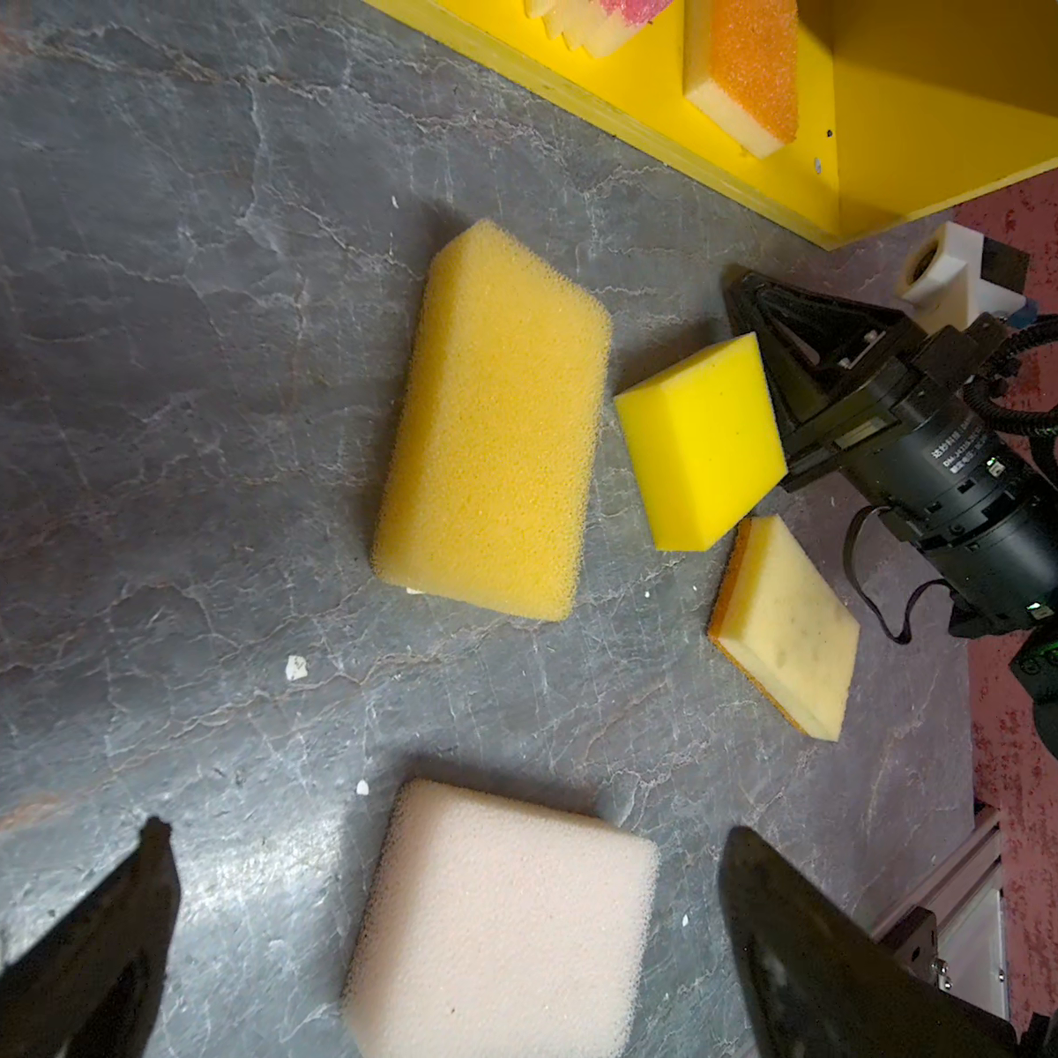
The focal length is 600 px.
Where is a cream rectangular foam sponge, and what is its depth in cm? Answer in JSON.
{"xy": [499, 949], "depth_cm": 18.6}
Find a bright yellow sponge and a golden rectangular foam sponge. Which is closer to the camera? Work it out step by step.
Bright yellow sponge: pixel (488, 487), depth ~ 18.9 cm
Golden rectangular foam sponge: pixel (741, 108), depth ~ 28.3 cm
Compare the depths: 18.9 < 28.3
Closer: bright yellow sponge
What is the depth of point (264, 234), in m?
0.176
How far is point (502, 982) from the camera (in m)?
0.186
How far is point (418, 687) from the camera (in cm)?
20.2
